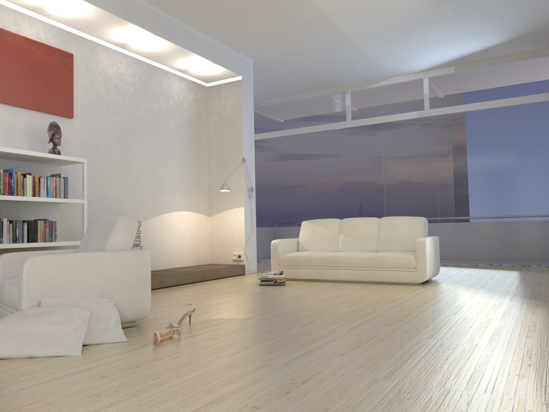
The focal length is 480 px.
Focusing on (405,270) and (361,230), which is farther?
(361,230)

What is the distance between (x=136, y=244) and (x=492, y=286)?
4.31 metres

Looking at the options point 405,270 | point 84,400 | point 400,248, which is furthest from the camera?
point 400,248

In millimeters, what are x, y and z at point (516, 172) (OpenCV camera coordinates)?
(4093, -568, 8057)

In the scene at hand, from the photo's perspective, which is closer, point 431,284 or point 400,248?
point 431,284

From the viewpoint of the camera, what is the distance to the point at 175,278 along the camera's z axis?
6.21m

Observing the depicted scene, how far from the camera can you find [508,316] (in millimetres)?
3664

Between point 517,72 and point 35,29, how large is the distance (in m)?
7.91

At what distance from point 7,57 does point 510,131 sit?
7526 mm

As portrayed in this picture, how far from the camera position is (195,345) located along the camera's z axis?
2.97 meters

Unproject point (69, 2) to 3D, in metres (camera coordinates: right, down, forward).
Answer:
(-2.24, -2.22, 5.19)

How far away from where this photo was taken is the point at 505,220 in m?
8.11

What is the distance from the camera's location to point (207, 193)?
800cm

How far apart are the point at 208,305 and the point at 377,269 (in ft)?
7.85

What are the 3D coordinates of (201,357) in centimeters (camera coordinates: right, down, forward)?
(-41, 85, 268)

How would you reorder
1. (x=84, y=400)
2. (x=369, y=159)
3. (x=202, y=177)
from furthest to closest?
(x=369, y=159), (x=202, y=177), (x=84, y=400)

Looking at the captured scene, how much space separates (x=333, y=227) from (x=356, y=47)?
2.94 meters

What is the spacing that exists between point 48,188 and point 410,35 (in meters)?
5.46

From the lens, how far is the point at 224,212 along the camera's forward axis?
787 centimetres

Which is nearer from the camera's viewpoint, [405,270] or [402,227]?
[405,270]

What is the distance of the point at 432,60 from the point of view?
8266mm

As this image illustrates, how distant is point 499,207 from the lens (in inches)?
321

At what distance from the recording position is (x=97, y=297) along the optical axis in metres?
3.29
